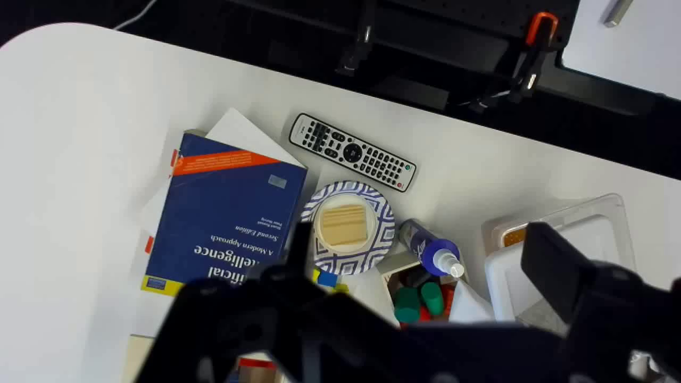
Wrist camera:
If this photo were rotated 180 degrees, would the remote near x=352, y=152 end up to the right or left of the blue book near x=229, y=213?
left
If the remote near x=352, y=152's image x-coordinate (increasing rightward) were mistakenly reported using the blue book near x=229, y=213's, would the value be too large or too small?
too small
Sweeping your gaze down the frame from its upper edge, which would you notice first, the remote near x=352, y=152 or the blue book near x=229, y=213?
the remote
